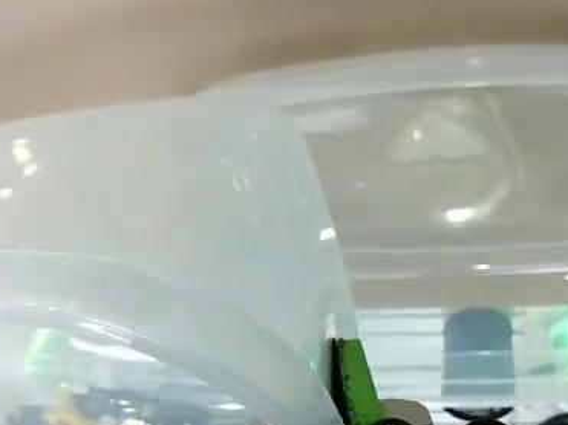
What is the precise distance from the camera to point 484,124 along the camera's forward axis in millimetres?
319

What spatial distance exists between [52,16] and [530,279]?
1.254 feet

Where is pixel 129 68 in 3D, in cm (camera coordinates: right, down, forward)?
(-10.3, -9.7, 35.5)

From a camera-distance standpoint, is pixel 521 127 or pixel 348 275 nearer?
pixel 521 127

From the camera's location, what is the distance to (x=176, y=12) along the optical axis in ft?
1.07

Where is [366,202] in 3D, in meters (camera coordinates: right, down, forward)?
(0.055, -0.007, 0.371)

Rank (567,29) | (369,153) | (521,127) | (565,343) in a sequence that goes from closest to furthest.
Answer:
1. (567,29)
2. (521,127)
3. (369,153)
4. (565,343)

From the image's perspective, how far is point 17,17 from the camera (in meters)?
0.35

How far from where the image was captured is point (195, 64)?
1.127 ft

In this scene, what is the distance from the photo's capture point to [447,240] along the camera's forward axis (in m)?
0.37

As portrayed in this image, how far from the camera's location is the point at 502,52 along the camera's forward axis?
0.939ft

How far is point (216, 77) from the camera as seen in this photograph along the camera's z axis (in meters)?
0.34

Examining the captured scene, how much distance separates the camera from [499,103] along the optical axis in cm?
30.8

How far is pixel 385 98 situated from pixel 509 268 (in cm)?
15.4

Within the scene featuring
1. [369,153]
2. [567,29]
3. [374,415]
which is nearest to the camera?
[374,415]

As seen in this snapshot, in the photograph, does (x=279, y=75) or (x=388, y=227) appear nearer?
(x=279, y=75)

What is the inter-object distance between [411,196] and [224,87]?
0.14m

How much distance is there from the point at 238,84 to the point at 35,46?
15.4cm

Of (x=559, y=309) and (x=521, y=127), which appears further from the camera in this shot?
(x=559, y=309)

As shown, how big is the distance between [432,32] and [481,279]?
0.602ft

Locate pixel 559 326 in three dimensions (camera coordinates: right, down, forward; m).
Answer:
(0.213, 0.086, 0.389)

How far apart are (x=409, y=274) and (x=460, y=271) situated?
37mm

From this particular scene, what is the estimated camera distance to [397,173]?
1.155ft
